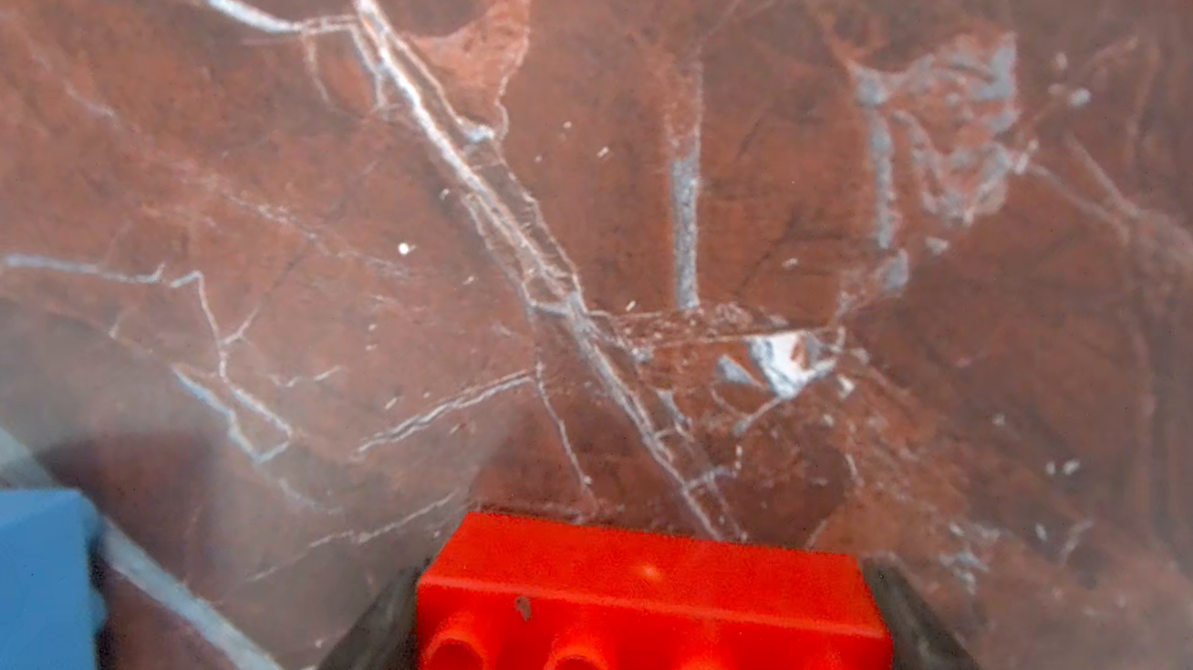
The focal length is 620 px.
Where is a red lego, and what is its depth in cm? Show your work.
Position in the image: (630, 660)
Edge pixels: (420, 650), (890, 650)
Size in pixels = 890 − 420 = 470 px
True size ≈ 5.7 cm
Distance = focal length × true size ÷ size in pixels = 620 × 5.7 ÷ 470 = 7.5 cm
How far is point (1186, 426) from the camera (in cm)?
9.2
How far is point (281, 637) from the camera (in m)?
0.111
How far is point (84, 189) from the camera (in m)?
0.113
